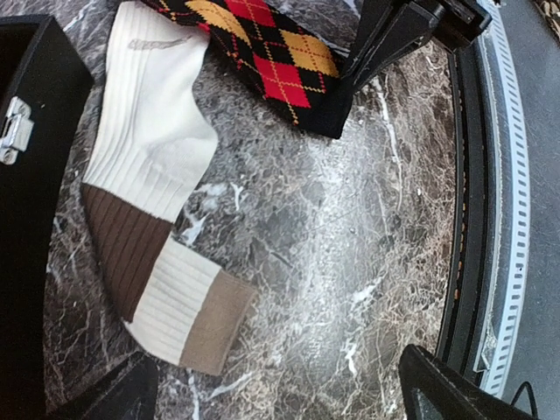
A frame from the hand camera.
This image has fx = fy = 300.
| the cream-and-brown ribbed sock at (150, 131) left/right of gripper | Left |
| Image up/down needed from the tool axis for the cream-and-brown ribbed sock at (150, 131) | Up |
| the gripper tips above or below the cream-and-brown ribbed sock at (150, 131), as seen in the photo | Below |
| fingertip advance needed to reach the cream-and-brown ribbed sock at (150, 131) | 108 mm |
